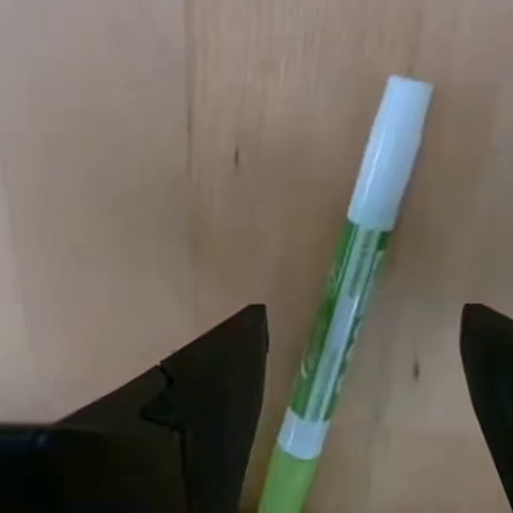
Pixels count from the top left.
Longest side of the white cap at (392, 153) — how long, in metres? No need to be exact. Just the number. 0.03
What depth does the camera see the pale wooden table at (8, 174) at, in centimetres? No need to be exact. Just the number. 11
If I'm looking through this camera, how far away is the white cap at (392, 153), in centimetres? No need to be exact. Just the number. 10
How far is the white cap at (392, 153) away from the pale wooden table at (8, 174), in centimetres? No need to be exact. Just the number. 9
